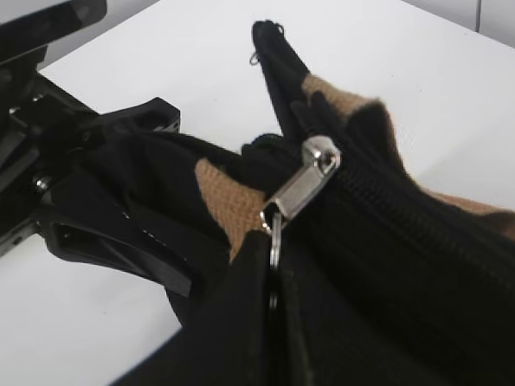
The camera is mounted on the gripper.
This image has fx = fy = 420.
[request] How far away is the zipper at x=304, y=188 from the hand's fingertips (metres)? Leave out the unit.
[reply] 0.030
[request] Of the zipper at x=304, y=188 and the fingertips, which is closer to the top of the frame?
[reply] the zipper at x=304, y=188
